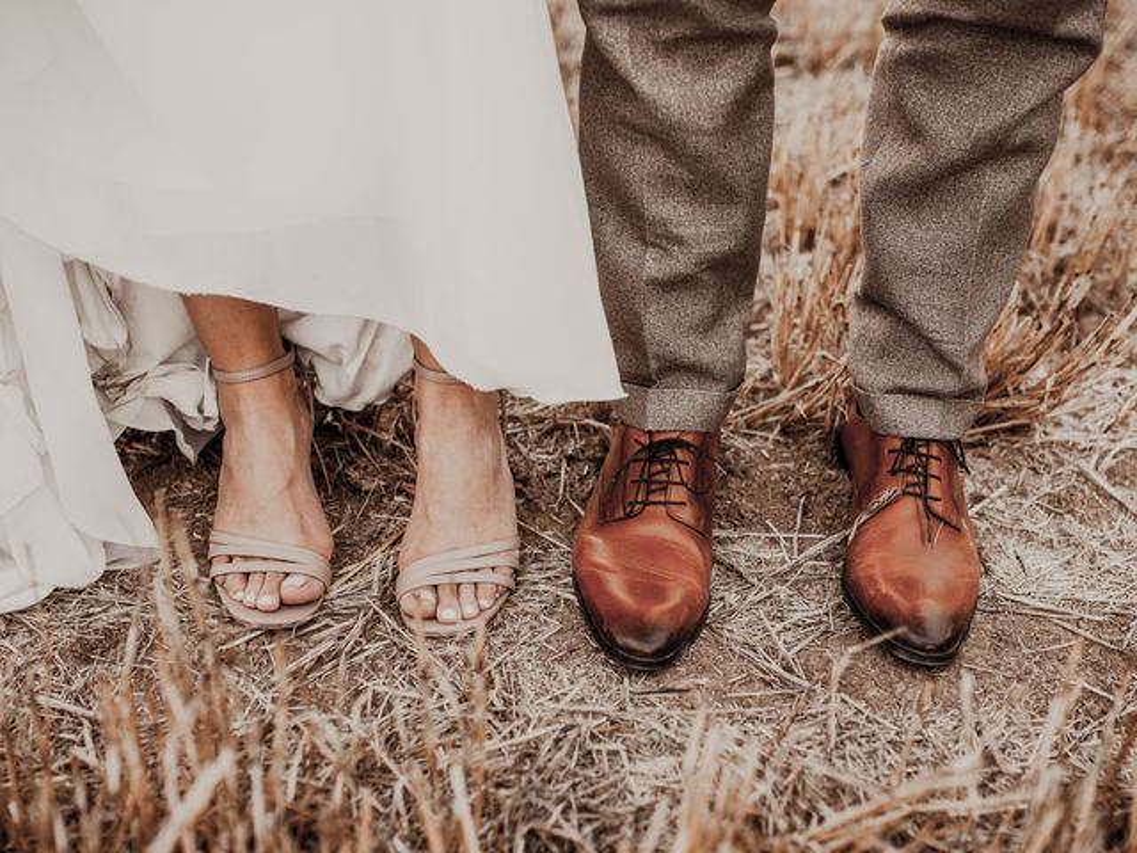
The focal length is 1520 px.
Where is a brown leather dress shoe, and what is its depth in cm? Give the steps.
Position in the image: (910, 542)
Edge pixels: (855, 406), (933, 665)
Size in pixels = sqrt((933 - 855)**2 + (665 - 406)**2) = 270 px
Real size ~ 20.6 cm
Depth = focal length * real size / size in pixels = 1520 * 20.6 / 270 = 116.0 cm
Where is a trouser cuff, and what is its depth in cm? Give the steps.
Position in the image: (674, 407)
Edge pixels: (617, 407), (729, 409)
Size in pixels = sqrt((729 - 617)**2 + (409 - 407)**2) = 112 px
Real size ~ 8.7 cm
Depth = focal length * real size / size in pixels = 1520 * 8.7 / 112 = 118.1 cm
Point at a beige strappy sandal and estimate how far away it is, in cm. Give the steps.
Position in the image: (258, 546)
Edge pixels: (254, 368), (269, 624)
Size in pixels = sqrt((269 - 254)**2 + (624 - 368)**2) = 256 px
Real size ~ 19.5 cm
Depth = focal length * real size / size in pixels = 1520 * 19.5 / 256 = 115.8 cm
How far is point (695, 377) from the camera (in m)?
1.180
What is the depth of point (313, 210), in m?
1.033
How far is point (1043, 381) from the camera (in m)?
1.395
